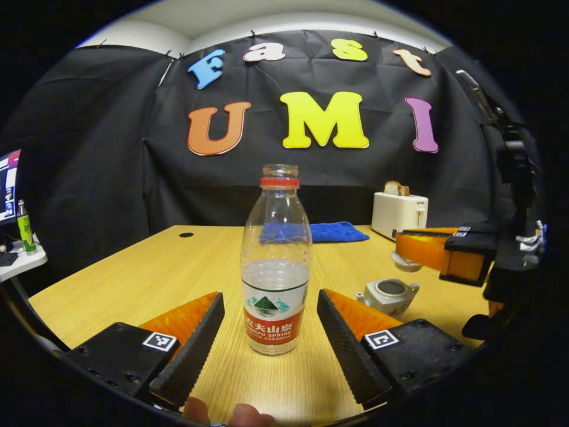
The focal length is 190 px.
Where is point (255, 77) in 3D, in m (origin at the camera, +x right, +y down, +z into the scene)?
(-0.116, -0.678, 0.618)

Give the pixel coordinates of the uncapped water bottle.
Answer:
(274, 261)

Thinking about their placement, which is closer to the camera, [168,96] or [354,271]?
[354,271]

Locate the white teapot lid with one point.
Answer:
(405, 261)

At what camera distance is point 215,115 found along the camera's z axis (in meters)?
0.656

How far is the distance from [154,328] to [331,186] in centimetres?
65.7

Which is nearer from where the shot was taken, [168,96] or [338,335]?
[338,335]

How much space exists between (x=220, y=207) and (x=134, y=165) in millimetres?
476

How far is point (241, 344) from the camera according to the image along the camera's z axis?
16.1cm

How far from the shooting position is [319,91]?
597mm

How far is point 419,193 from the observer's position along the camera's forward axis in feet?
2.183

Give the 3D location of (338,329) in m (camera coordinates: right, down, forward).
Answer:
(0.034, 0.078, 0.090)

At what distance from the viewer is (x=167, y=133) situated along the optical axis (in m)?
0.670

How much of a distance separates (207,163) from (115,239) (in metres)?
0.550

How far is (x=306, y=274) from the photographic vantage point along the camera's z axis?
14.3cm

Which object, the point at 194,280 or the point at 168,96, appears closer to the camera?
the point at 194,280

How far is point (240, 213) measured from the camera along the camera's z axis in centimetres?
70.8

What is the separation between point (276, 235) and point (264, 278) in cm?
3.7

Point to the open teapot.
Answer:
(390,295)

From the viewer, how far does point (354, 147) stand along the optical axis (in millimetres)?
632
